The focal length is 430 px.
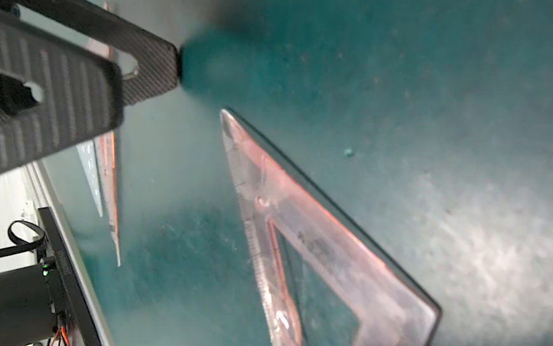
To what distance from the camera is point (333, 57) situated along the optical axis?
0.10 meters

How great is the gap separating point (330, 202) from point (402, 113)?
0.03 m

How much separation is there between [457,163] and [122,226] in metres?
0.22

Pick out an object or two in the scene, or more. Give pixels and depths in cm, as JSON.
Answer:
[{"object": "set square", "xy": [395, 322], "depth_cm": 9.0}]

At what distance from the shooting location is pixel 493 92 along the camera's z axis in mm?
67

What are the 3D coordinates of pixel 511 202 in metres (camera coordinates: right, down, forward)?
(0.039, 0.004, 0.067)

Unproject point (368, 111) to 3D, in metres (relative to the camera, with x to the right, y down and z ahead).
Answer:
(0.020, -0.012, 0.089)

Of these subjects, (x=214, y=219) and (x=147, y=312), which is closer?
(x=214, y=219)

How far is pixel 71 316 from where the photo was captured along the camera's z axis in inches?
14.37

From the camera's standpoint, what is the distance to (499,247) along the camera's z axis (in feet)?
0.23

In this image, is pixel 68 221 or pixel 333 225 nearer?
pixel 333 225

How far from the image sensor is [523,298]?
0.221 feet

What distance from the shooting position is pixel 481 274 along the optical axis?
0.07 meters

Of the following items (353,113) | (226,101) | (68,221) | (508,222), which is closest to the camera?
(508,222)

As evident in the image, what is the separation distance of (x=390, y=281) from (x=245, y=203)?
6.0 cm

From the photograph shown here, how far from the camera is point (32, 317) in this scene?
1.248 ft

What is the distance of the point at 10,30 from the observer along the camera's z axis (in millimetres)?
97

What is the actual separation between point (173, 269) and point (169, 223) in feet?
0.06
